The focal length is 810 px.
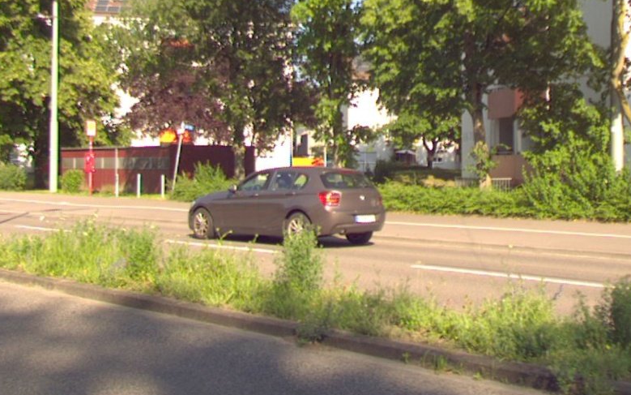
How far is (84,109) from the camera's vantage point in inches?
2062

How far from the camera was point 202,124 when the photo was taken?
50724mm

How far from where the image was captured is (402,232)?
43.4 ft

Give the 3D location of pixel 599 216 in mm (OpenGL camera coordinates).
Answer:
(6510, -427, -18192)

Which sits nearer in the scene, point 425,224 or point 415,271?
point 415,271

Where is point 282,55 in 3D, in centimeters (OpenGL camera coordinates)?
(-125, 539, -3131)

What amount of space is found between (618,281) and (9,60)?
40.1 meters

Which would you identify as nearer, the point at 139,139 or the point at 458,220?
the point at 458,220

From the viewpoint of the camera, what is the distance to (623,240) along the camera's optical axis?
14923 mm

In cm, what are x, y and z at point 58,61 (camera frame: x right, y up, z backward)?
(-1377, 716, -4401)

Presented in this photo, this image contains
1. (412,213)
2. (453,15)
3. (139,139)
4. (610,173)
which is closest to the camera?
(412,213)

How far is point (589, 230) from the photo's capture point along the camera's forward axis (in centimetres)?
1682

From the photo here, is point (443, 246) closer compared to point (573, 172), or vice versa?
point (443, 246)

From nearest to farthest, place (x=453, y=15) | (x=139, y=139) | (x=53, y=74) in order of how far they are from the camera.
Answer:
(x=453, y=15) < (x=53, y=74) < (x=139, y=139)

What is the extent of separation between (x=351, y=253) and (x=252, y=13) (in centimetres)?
1915

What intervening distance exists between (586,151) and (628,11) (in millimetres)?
3561

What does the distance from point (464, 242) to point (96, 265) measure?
7813 mm

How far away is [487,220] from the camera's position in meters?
20.2

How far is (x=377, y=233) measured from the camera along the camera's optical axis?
13.1 metres

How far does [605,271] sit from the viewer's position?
11.0 m

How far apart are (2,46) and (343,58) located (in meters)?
26.2

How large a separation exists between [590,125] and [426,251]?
8.05 meters

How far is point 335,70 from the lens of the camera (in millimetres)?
25141
